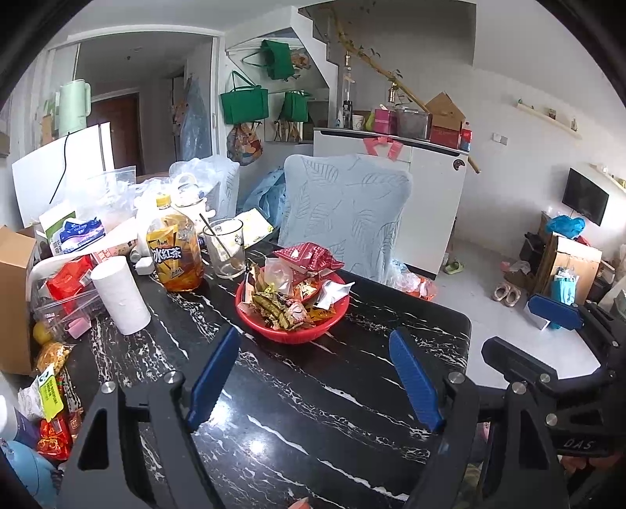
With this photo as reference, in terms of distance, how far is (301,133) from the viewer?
8.163ft

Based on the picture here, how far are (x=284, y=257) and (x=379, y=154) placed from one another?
56.36 inches

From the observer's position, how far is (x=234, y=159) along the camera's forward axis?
1.938 meters

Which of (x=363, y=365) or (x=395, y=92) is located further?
(x=395, y=92)

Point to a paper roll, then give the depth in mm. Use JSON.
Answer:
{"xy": [119, 298], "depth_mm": 301}

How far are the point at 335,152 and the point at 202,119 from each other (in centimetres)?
123.9

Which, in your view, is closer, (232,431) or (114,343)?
(232,431)

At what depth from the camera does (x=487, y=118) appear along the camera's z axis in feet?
5.219

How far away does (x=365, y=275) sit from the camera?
2.413 feet

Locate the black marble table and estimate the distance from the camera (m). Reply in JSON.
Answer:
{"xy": [313, 411], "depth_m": 0.264}

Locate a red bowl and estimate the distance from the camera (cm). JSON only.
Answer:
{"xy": [250, 317], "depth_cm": 33.1}

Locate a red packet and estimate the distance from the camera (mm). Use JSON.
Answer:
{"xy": [309, 255], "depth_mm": 377}

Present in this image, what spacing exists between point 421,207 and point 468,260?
95.2cm

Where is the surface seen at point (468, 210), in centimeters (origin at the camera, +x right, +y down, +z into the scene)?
(170.4, -59.8, 216.5)

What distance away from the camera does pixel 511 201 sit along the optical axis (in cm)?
183.2

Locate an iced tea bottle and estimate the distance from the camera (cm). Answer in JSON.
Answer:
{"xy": [176, 251], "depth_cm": 39.1}

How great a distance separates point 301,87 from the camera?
2180 millimetres

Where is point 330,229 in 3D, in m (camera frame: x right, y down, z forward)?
(0.060, -0.114, 0.768)

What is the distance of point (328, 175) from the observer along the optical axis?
0.763 m

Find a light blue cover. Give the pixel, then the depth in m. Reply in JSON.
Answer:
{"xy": [348, 208], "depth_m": 0.738}

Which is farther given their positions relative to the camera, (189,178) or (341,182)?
(341,182)

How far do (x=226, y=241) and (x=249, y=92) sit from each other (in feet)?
6.058

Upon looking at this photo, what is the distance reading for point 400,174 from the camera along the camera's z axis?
25.16 inches
